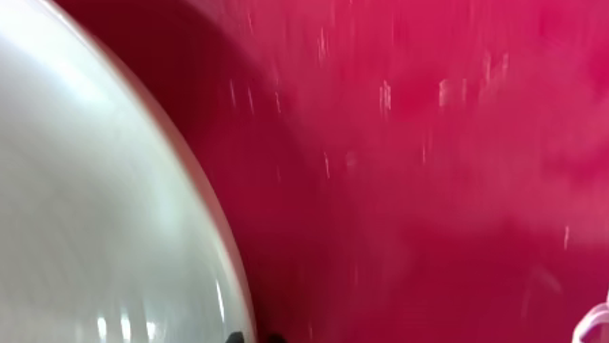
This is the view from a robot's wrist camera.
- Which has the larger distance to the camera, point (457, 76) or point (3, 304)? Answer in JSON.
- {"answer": "point (3, 304)"}
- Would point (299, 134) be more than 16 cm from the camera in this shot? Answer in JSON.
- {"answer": false}
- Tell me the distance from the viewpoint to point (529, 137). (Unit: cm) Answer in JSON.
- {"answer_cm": 8}
